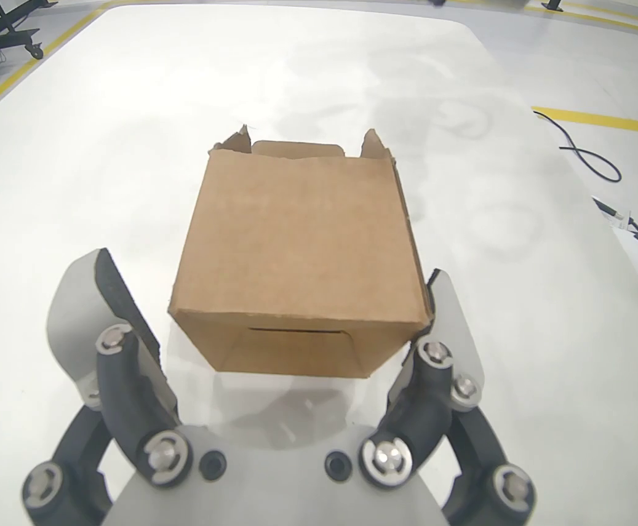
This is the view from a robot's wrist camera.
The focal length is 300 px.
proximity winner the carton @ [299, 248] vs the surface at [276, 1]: The carton @ [299, 248].
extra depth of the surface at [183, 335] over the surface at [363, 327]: 6 centimeters.
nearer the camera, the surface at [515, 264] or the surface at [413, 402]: The surface at [413, 402].
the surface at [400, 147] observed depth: 28 centimeters.
